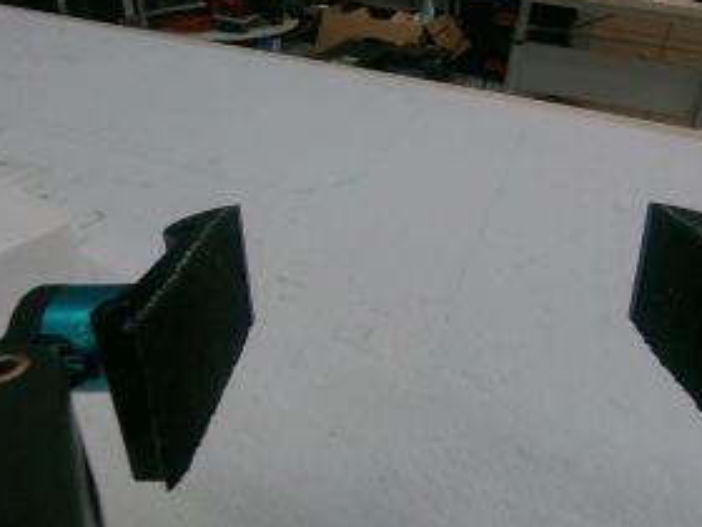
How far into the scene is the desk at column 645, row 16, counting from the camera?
113.5 cm
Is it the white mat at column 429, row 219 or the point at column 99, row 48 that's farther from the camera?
The point at column 99, row 48
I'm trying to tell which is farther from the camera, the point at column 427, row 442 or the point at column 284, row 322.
The point at column 284, row 322
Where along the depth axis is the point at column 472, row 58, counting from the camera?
266.3 cm
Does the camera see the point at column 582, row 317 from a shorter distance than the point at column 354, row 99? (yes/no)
Yes
